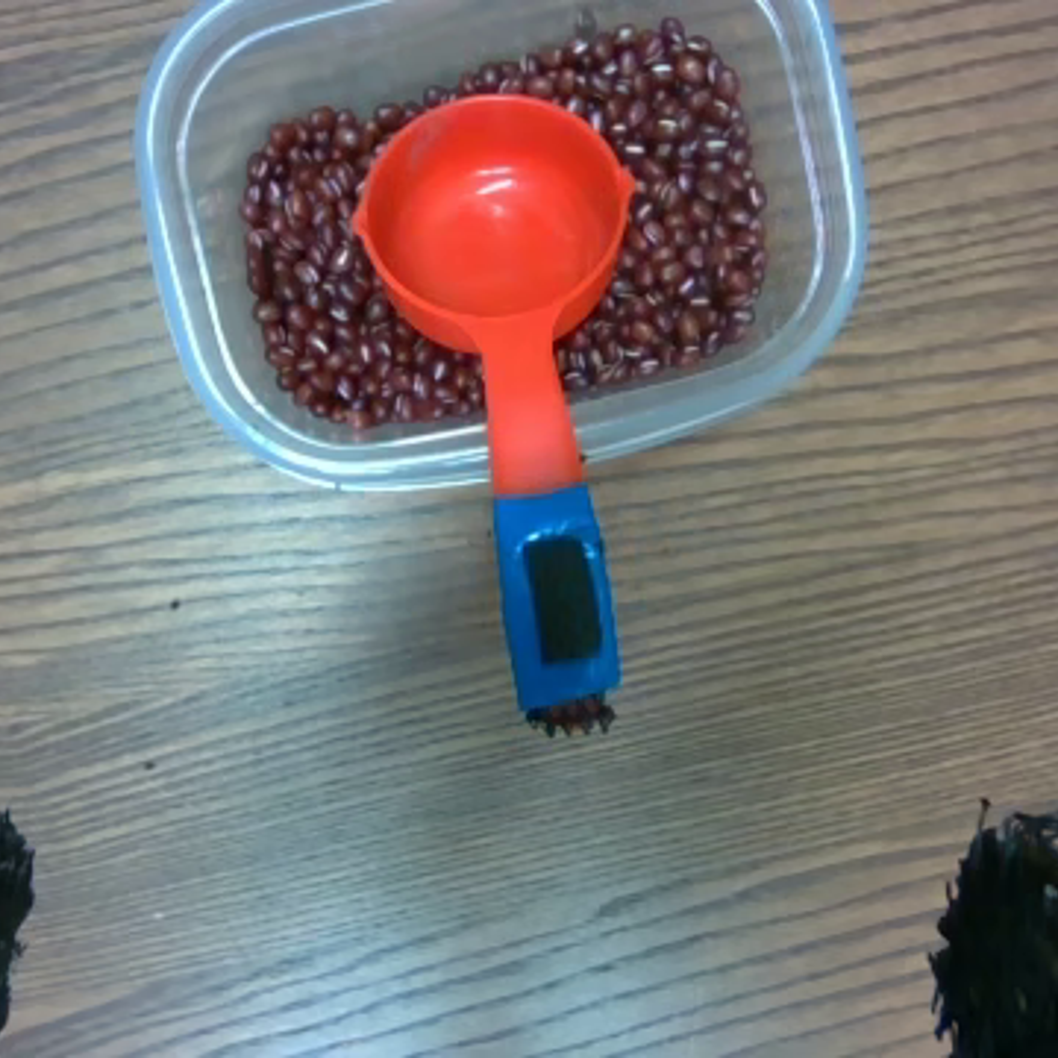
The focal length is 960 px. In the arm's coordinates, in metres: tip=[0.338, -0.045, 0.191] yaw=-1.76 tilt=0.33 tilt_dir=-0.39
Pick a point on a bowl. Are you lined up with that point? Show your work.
Bowl: at (260, 60)
Spot straight below the gripper: (456, 571)
Offset right in the picture ~ -0.047 m
Offset up in the picture ~ 0.128 m
Picture right, in the arm's axes = (cos(yaw), sin(yaw)) = (cos(-1.76), sin(-1.76)) = (-0.188, -0.982)
Picture up, in the arm's axes = (-sin(yaw), cos(yaw)) = (0.982, -0.188)
Move = offset right * picture right + offset up * picture up = -0.047 * (-0.188, -0.982) + 0.128 * (0.982, -0.188) = (0.135, 0.022) m
Target = tip + move = (0.338, -0.045) + (0.135, 0.022) = (0.473, -0.023) m
Distance to move = sqrt(0.135**2 + 0.022**2) = 0.137 m
Lined up (within 0.02 m)? 0.137 >= 0.02, so no
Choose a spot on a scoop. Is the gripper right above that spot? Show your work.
Scoop: at (495, 195)
Spot straight below the gripper: (456, 571)
Offset right in the picture ~ 0.009 m
Offset up in the picture ~ 0.104 m
Picture right, in the arm's axes = (cos(yaw), sin(yaw)) = (cos(-1.76), sin(-1.76)) = (-0.188, -0.982)
Picture up, in the arm's axes = (-sin(yaw), cos(yaw)) = (0.982, -0.188)
Move = offset right * picture right + offset up * picture up = 0.009 * (-0.188, -0.982) + 0.104 * (0.982, -0.188) = (0.100, -0.028) m
Target = tip + move = (0.338, -0.045) + (0.100, -0.028) = (0.438, -0.073) m
Distance to move = sqrt(0.100**2 + (-0.028)**2) = 0.104 m
Lined up (within 0.02 m)? 0.104 >= 0.02, so no
